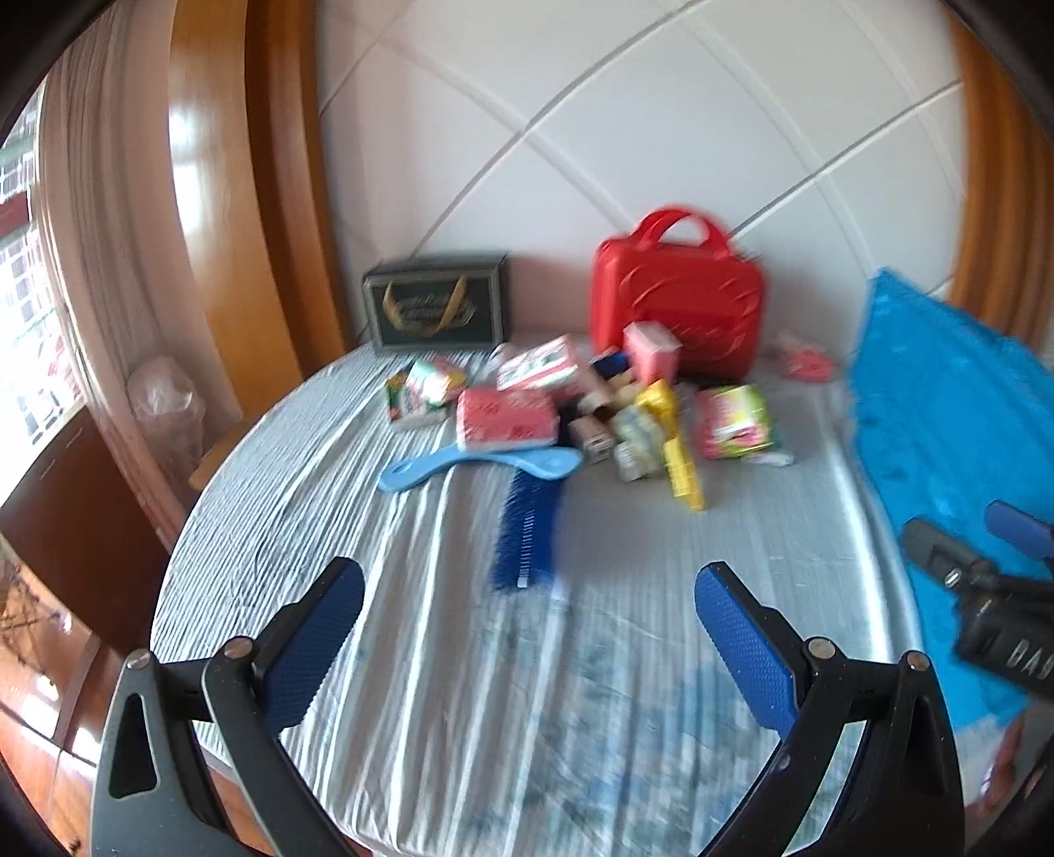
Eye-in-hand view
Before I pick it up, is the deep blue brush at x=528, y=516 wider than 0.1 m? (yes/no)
No.

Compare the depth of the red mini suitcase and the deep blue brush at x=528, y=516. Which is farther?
The red mini suitcase is the more distant one.

